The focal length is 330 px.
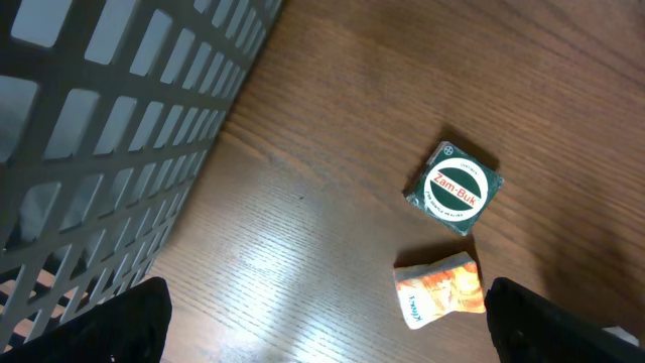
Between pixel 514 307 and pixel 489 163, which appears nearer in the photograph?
pixel 514 307

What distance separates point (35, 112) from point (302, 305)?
28.6 cm

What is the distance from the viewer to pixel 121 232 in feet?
0.66

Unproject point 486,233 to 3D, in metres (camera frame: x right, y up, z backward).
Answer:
(0.156, -0.049, -0.315)

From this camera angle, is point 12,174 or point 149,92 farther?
point 149,92

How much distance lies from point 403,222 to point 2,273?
0.916 ft

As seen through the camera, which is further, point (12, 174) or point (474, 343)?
point (474, 343)

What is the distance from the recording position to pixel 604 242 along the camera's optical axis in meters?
0.31

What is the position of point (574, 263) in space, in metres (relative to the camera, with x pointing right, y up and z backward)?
(0.241, -0.078, -0.312)

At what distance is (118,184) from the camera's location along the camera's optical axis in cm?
17.0

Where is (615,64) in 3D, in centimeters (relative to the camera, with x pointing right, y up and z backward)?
(26.0, 10.6, -29.0)

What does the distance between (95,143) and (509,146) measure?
0.32m

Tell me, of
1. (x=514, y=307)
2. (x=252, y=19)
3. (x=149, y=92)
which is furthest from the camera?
(x=252, y=19)

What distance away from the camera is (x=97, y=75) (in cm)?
11.6

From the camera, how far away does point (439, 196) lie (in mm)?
288

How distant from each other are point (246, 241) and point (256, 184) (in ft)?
0.20

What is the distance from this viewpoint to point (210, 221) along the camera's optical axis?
33.2 centimetres

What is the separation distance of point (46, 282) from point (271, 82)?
0.754 feet

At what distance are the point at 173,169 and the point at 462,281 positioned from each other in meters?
0.26

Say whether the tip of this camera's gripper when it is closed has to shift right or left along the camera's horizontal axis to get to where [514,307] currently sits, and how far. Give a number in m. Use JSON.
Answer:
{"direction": "right", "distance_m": 0.047}

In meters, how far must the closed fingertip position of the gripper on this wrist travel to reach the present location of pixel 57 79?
0.10

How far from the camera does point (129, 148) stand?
16.3 centimetres

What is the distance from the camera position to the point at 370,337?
0.33 m

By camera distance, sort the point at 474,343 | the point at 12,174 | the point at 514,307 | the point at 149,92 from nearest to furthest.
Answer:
the point at 514,307, the point at 12,174, the point at 149,92, the point at 474,343

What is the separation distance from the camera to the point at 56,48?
94 millimetres

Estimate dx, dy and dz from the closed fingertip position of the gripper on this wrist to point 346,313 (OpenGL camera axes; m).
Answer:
(0.023, -0.100, -0.238)

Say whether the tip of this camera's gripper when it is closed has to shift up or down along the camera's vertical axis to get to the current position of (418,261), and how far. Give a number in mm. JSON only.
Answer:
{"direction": "down", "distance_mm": 44}
